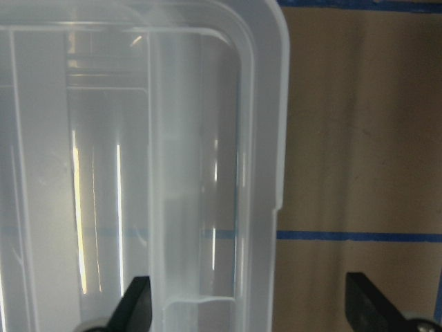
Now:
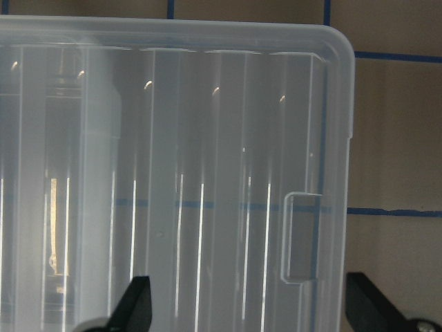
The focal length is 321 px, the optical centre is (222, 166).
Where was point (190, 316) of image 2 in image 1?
out of view
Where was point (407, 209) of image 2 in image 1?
out of view
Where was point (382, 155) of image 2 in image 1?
out of view
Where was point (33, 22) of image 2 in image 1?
out of view
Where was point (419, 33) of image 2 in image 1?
out of view
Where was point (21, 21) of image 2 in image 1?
out of view
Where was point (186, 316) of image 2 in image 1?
out of view
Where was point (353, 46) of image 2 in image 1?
out of view
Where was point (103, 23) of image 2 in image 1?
out of view
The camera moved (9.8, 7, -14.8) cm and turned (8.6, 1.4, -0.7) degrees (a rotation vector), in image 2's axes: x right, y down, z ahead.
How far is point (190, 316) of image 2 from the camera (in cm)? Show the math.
Same point in image 1: out of view, so can't triangulate
Depth by eye: about 48.9 cm
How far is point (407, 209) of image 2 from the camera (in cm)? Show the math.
Same point in image 1: out of view, so can't triangulate
Depth by eye: about 50.0 cm
